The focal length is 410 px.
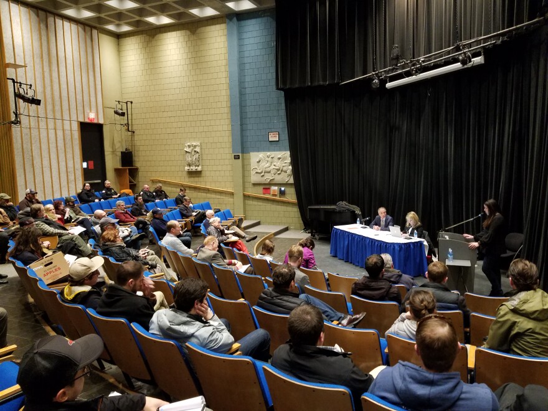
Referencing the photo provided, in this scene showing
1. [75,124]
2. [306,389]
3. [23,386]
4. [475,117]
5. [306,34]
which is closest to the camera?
[23,386]

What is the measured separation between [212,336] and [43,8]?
12118mm

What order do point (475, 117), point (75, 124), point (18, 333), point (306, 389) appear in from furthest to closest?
point (75, 124) > point (475, 117) > point (18, 333) > point (306, 389)

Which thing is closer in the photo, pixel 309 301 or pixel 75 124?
pixel 309 301

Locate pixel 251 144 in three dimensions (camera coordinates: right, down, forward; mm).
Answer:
(-686, -1851, 12242)

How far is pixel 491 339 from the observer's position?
2662mm

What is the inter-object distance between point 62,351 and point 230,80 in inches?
448

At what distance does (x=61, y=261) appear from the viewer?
4438mm

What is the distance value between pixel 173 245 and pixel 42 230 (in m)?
2.24

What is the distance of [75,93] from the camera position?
1232 centimetres

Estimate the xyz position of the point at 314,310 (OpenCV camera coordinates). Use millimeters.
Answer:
(214, 560, 2164)

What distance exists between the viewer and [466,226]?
828 cm

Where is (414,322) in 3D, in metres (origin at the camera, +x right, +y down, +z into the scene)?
(0.94, 0.79, 2.72)

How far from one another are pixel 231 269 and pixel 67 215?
19.5ft

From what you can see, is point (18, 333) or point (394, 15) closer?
point (18, 333)

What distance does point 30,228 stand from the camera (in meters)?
5.06

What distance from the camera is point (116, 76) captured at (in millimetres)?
13703

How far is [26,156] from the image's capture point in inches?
434

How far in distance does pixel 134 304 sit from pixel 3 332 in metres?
1.21

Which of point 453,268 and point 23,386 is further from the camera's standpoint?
point 453,268

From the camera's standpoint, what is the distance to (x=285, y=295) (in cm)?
329

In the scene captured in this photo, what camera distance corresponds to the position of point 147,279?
347 centimetres

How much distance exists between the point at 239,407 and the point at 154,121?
12519mm
